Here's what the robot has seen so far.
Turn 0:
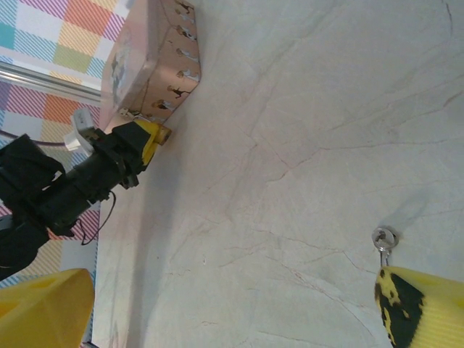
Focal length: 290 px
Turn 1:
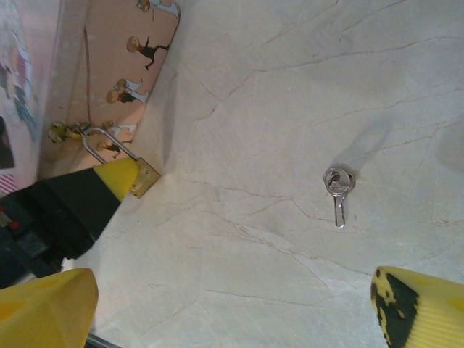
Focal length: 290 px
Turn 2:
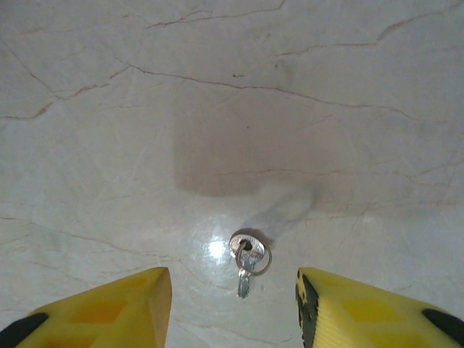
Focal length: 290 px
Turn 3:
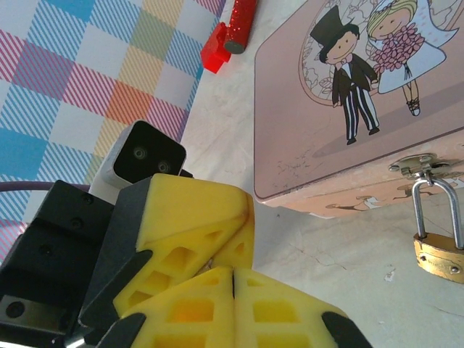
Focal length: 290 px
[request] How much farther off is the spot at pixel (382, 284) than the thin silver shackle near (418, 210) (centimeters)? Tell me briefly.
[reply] Something like 3.6 cm.
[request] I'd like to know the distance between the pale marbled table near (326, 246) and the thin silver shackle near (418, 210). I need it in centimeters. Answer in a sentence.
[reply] It comes to 10.2 cm.
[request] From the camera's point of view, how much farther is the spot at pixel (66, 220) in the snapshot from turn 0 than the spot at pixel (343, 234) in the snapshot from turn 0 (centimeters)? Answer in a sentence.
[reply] It's 15.1 cm farther away.
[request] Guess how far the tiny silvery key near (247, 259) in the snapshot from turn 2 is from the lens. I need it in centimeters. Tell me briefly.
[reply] Roughly 12.7 cm.
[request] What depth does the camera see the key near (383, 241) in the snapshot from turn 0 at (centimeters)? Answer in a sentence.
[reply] The camera is 19.3 cm from the key near (383, 241) in the snapshot from turn 0.
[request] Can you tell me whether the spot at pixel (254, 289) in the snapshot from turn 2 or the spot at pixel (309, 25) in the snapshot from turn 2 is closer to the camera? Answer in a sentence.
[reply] That's the spot at pixel (309, 25) in the snapshot from turn 2.
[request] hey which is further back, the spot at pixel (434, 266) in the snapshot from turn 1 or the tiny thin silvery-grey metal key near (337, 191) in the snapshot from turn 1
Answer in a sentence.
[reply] The tiny thin silvery-grey metal key near (337, 191) in the snapshot from turn 1 is more distant.
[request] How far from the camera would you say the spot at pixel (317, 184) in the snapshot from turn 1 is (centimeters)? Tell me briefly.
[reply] 16.7 cm or so.
